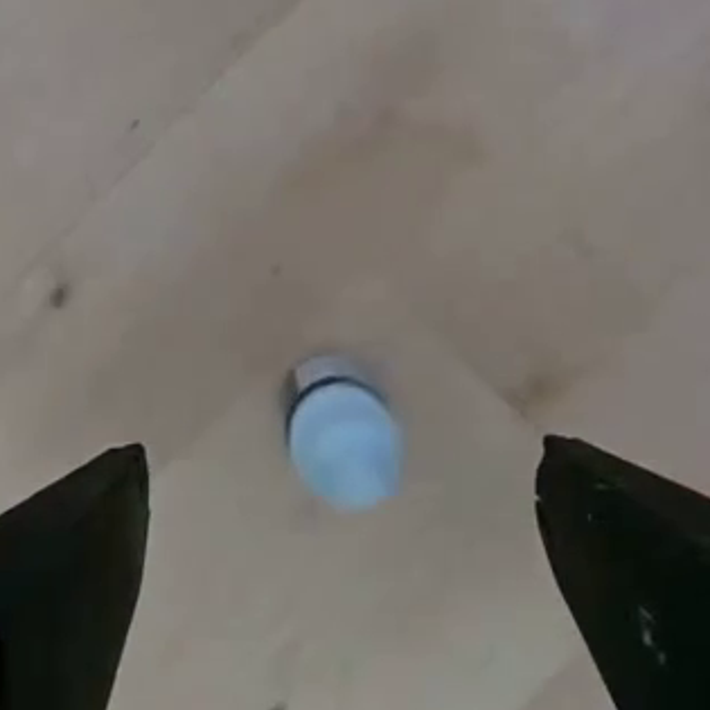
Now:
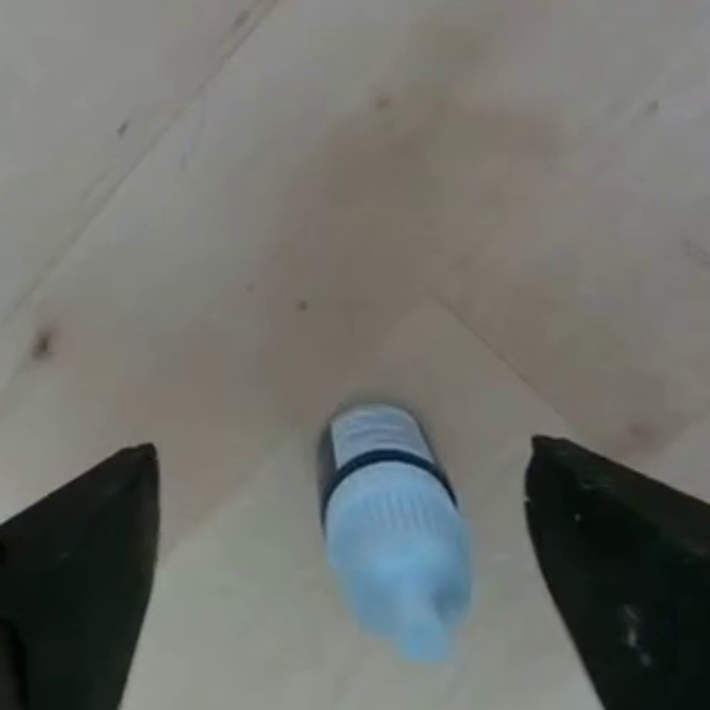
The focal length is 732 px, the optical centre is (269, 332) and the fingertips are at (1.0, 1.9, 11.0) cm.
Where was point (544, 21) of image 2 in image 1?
[471, 61]
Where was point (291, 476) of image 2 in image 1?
[260, 413]
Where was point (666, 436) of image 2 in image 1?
[557, 390]
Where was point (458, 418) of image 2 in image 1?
[396, 368]
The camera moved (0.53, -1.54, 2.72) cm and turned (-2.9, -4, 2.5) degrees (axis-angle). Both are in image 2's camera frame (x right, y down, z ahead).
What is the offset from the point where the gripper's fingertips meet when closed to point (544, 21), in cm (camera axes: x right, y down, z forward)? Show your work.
Match in image 1: (471, 61)
Lens distortion: small
Corrected for the turn = (471, 61) rotated by (2.9, 4, -2.5) degrees = (519, 1)
Disparity in x = 519 - 544 = -25 px
Pixels from centre = 519 - 269 = 250 px
Depth = (focal length · move right - pixels from centre · move ahead) / disparity = (732 · 0.53 - 250 · 2.72) / (-25) = (387.96 - 680) / (-25) = -292.04 / (-25) = 11.7 cm
Right of the camera = (x - centre x) · depth / focal length = (544 - 269) · 11.7 / 732 = 4.4 cm
Down from the camera = (y - centre y) · depth / focal length = (21 - 332) · 11.7 / 732 = -5.0 cm
Offset = (right, down, depth) - fingertips = (4.4, -5.0, 11.7) - (1.0, 1.9, 11.0) = (3.4, -6.9, 0.7) cm
Is that point where the fingertips would close? no
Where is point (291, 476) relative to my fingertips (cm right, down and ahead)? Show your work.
Match in image 1: (260, 413)
Lens distortion: small
Corrected for the turn = (260, 413) rotated by (2.9, 4, -2.5) degrees = (314, 375)
Disparity in y = 375 - 476 = -101 px
Pixels from centre = 375 - 332 = 43 px
Depth = (focal length · move down - pixels from centre · move ahead) / disparity = (732 · (-1.54) - 43 · 2.72) / (-101) = (-1127.28 - 116.96) / (-101) = -1244.24 / (-101) = 12.3 cm
Right of the camera = (x - centre x) · depth / focal length = (291 - 269) · 12.3 / 732 = 0.4 cm
Down from the camera = (y - centre y) · depth / focal length = (476 - 332) · 12.3 / 732 = 2.4 cm
Offset = (right, down, depth) - fingertips = (0.4, 2.4, 12.3) - (1.0, 1.9, 11.0) = (-0.6, 0.5, 1.3) cm
Is that point where the fingertips would close? maybe
